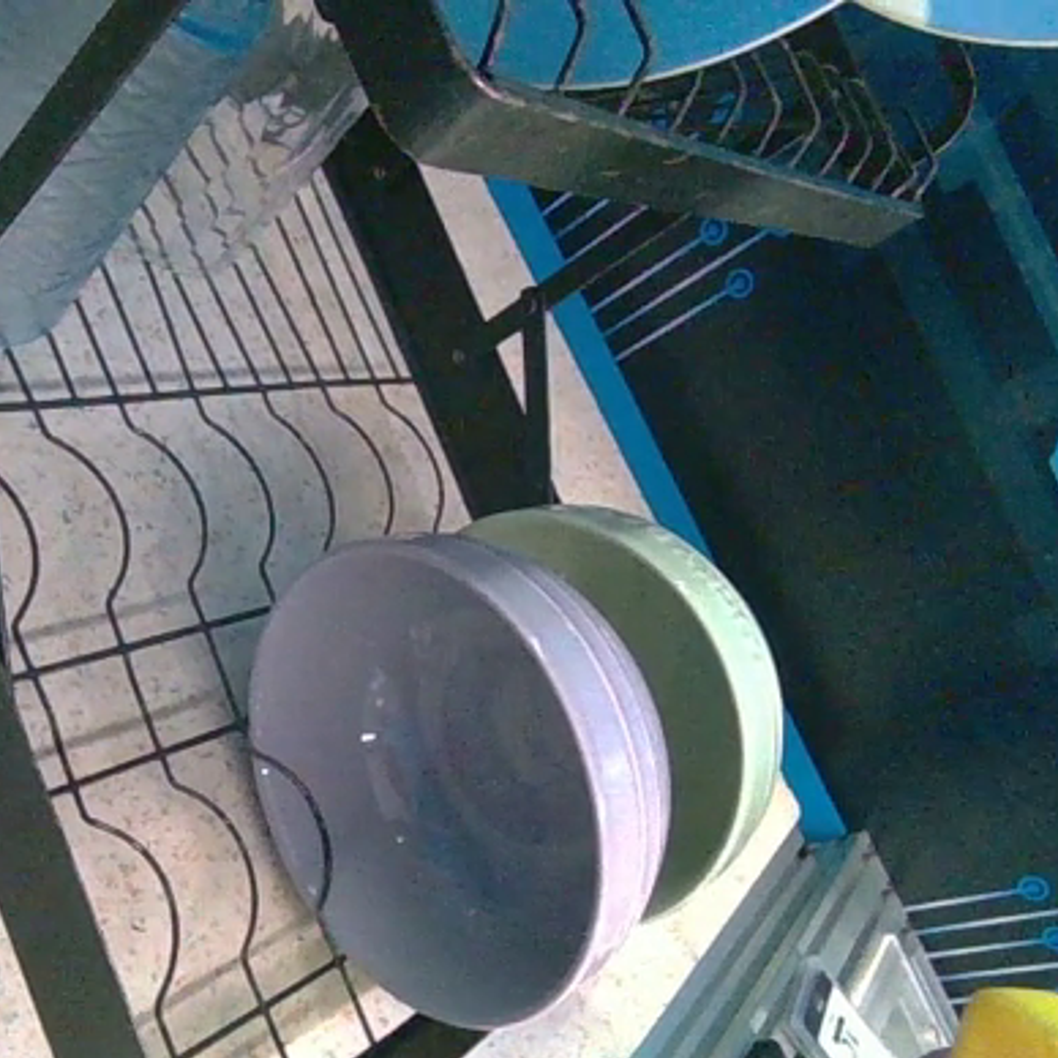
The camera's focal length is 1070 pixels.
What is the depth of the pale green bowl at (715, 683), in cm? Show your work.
Physical size ≈ 12.5 cm
Opposite edges: (577, 506), (741, 851)
Size in pixels = √((741 − 577)² + (851 − 506)²) = 382 px
Depth = focal length × physical size ÷ size in pixels = 1070 × 12.5 ÷ 382 = 35.0 cm
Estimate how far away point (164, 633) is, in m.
0.40
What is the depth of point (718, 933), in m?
0.58
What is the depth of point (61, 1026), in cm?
28.5
